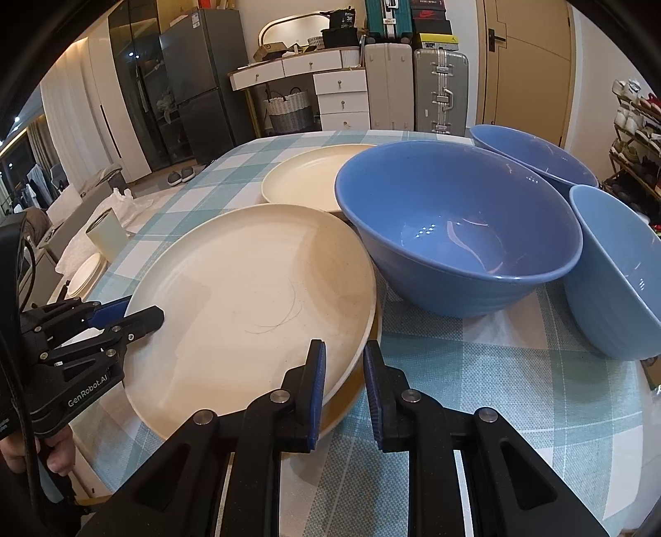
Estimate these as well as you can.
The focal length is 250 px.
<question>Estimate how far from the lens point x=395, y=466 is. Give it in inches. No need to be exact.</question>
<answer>The camera is 5 inches from point x=395, y=466.</answer>
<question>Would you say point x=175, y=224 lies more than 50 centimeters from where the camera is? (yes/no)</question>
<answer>no</answer>
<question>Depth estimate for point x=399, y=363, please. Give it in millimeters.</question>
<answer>Point x=399, y=363 sits about 159 millimeters away.</answer>
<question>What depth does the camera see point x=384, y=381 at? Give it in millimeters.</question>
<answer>That's 82 millimeters.</answer>
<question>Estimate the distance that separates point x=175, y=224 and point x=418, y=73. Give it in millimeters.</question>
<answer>Straight line: 1674 millimeters.</answer>
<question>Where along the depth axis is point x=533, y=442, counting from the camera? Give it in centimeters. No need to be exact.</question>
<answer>I'd estimate 11 centimeters.</answer>
